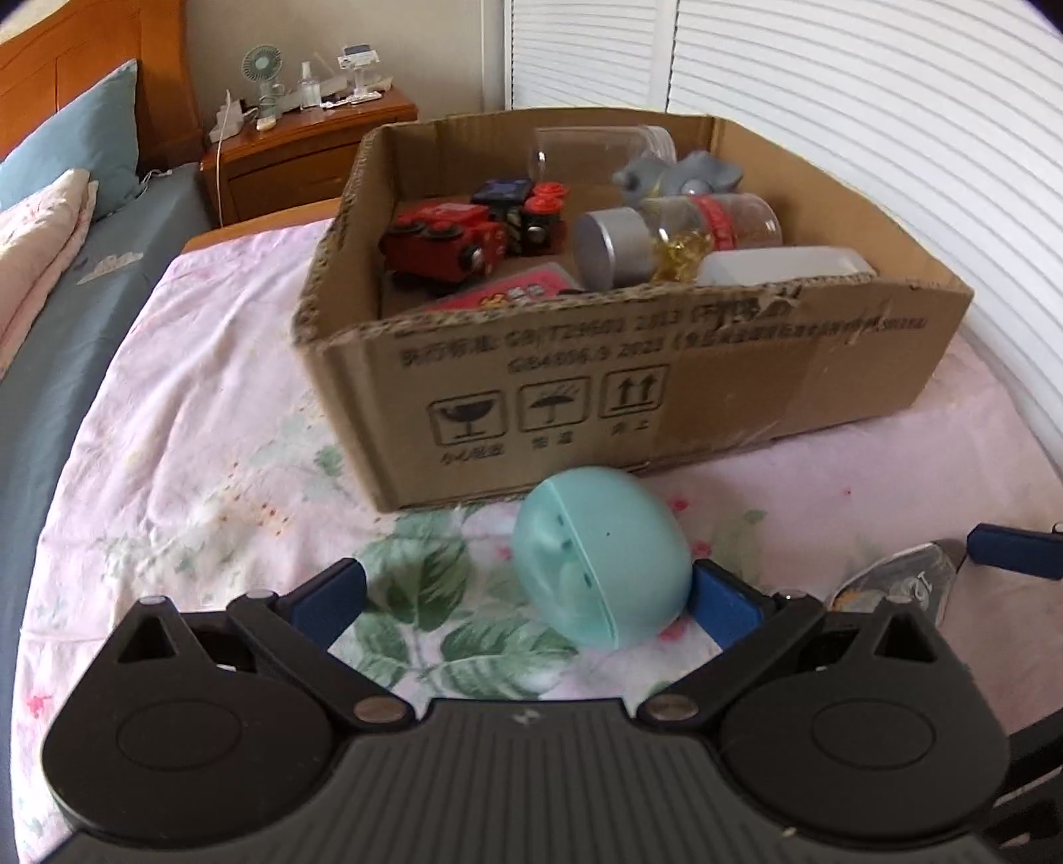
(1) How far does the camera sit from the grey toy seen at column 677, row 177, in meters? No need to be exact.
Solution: It's roughly 0.23 meters from the lens.
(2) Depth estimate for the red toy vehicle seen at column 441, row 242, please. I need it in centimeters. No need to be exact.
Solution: Depth: 19 centimeters.
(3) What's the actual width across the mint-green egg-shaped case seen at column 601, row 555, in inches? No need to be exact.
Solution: About 2 inches.
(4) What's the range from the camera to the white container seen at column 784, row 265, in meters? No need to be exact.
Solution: About 0.17 meters.
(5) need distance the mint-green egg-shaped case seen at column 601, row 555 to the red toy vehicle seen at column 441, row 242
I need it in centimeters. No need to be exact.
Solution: It comes to 14 centimeters.
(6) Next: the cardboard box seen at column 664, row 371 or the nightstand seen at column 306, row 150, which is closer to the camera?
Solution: The cardboard box, I think.
